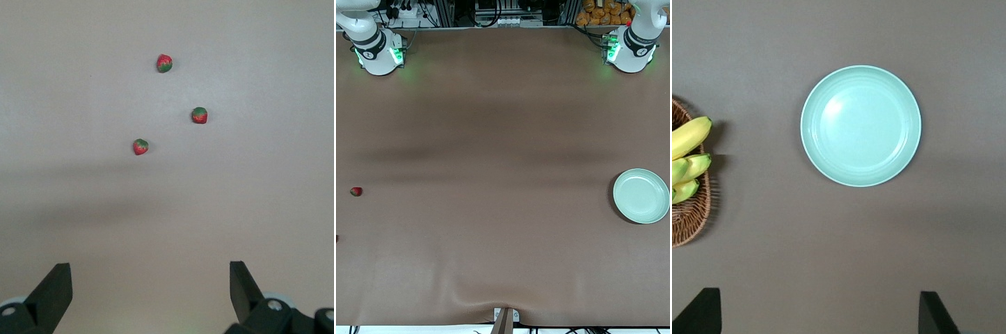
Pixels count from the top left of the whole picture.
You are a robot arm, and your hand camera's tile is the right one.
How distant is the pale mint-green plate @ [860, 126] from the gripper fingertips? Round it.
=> The separation between the fingertips and the pale mint-green plate @ [860, 126] measures 0.44m.
